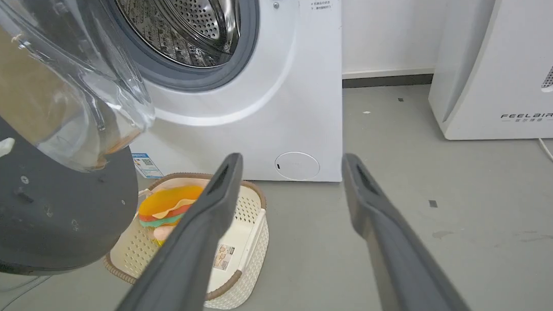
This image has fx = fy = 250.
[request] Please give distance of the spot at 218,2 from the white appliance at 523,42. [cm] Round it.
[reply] 77 cm
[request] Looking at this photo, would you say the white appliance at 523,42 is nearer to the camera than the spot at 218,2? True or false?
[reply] true
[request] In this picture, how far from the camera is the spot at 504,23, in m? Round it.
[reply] 0.45 m
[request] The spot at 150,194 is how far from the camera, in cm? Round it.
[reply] 58 cm
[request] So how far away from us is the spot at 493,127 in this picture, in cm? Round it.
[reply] 64 cm
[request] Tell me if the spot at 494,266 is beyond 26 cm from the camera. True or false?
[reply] true
